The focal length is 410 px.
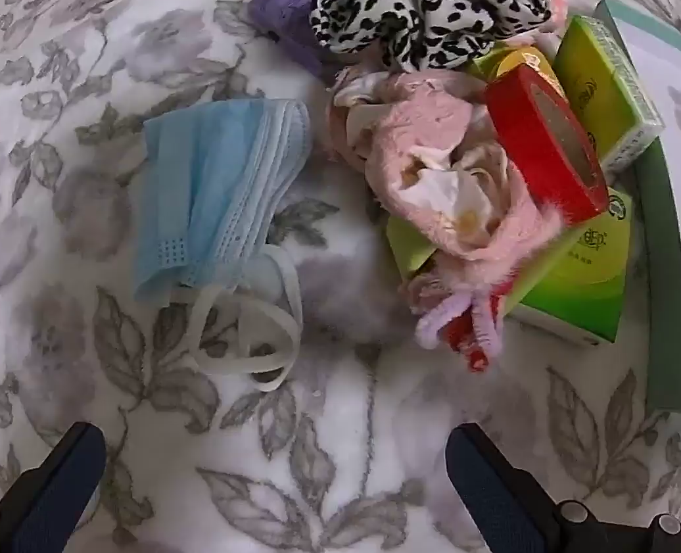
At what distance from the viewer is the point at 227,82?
0.625 ft

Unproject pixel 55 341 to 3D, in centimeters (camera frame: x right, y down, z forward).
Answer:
(-13.8, 3.0, 16.0)

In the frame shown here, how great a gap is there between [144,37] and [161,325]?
191 millimetres

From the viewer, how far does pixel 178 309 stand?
161 millimetres

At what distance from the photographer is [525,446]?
140mm

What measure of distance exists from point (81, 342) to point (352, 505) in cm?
14.2

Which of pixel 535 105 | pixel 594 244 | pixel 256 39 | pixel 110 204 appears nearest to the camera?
pixel 535 105

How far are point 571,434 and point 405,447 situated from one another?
0.240 ft

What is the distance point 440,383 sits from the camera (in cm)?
14.9

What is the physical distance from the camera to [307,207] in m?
0.169

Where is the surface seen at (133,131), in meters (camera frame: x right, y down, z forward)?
(-0.108, -0.081, 0.187)

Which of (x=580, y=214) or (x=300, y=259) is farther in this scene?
(x=300, y=259)

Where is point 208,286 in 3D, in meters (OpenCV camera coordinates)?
(-0.046, 0.003, 0.135)

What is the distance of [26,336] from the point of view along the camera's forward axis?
161 millimetres

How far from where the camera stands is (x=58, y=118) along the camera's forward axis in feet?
0.642

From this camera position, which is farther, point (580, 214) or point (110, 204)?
point (110, 204)

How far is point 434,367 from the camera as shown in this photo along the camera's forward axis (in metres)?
0.150

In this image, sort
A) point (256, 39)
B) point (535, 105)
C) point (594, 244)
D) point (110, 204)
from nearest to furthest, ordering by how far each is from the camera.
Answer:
1. point (535, 105)
2. point (594, 244)
3. point (110, 204)
4. point (256, 39)

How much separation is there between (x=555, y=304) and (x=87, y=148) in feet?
0.786

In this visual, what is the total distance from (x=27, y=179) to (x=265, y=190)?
164mm

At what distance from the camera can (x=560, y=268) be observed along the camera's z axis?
13.5 cm

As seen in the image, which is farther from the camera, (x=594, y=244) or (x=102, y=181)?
(x=102, y=181)

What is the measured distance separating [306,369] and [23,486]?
0.110m
